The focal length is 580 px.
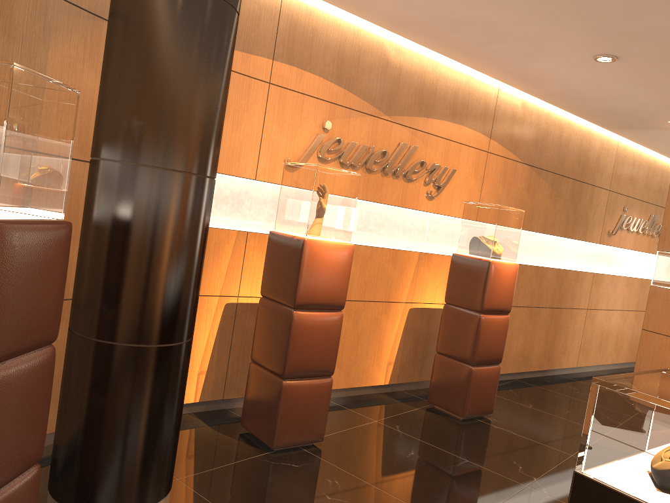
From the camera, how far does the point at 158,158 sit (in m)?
2.67

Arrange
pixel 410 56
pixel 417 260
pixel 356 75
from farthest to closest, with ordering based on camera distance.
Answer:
1. pixel 417 260
2. pixel 410 56
3. pixel 356 75

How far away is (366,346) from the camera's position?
551 centimetres

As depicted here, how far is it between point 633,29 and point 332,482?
147 inches

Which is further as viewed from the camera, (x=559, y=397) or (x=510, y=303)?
(x=559, y=397)

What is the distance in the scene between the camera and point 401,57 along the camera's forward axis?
17.2ft

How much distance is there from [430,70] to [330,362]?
9.82 ft

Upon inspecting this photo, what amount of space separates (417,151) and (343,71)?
1.13 m

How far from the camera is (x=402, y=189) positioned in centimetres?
550

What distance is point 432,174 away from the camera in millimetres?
5661

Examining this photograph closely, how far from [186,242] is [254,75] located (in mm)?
1998

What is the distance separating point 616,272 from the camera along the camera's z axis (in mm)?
8479

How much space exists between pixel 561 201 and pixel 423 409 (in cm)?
340

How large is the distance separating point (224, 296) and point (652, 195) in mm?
7261

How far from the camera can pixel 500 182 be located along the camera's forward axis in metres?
6.43

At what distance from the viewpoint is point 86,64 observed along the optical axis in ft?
10.9

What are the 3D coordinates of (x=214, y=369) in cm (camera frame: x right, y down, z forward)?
(-93, 92, 451)

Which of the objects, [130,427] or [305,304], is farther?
[305,304]

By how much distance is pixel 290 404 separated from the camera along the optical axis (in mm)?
3982

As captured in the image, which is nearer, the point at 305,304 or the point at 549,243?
the point at 305,304

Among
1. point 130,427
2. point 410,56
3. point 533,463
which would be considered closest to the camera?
point 130,427

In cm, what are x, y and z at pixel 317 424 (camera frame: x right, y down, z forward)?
(-13, 124, 416)

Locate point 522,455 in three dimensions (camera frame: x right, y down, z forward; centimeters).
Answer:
(152, 165, 470)
